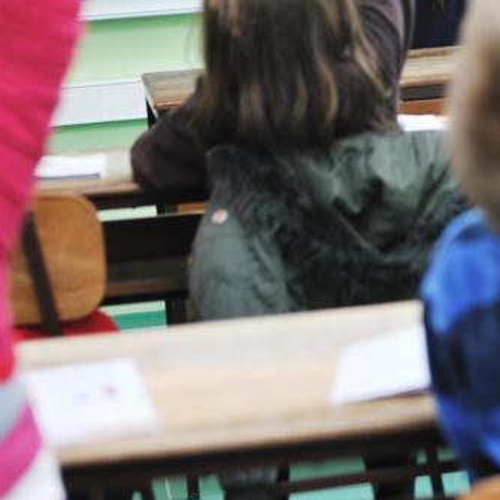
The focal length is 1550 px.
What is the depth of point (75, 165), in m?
2.898
